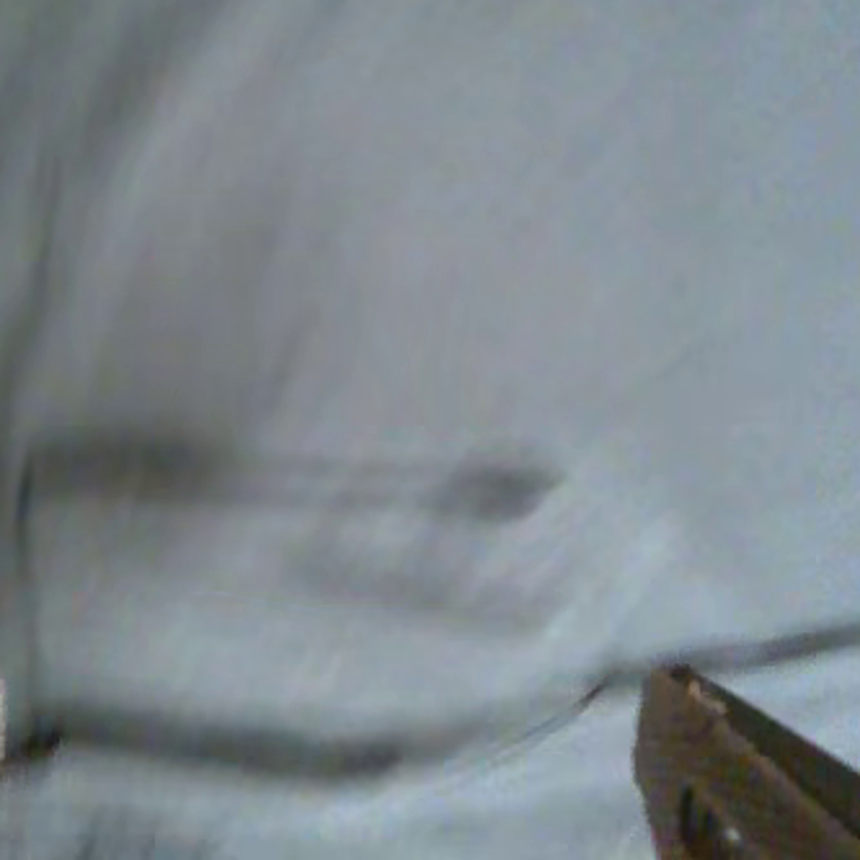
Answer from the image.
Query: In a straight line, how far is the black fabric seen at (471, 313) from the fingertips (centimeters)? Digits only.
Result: 15.2
